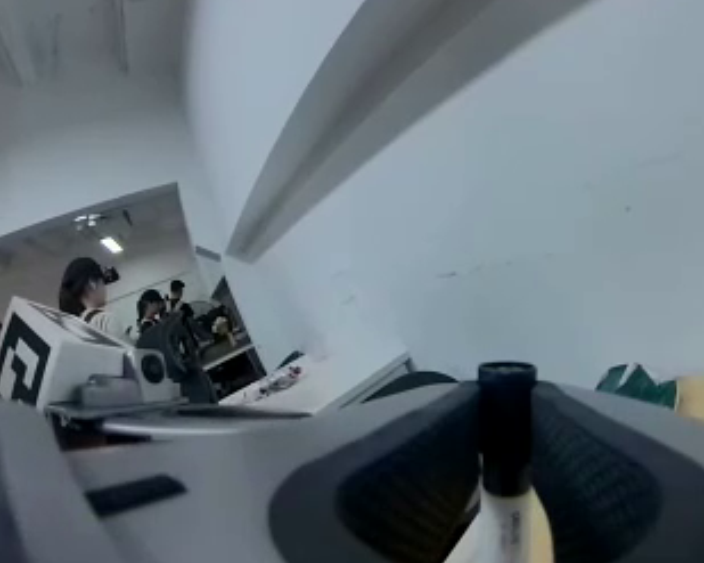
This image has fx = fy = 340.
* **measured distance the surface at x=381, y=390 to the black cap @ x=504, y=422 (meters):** 0.827
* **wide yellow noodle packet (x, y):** Can't see any wide yellow noodle packet.
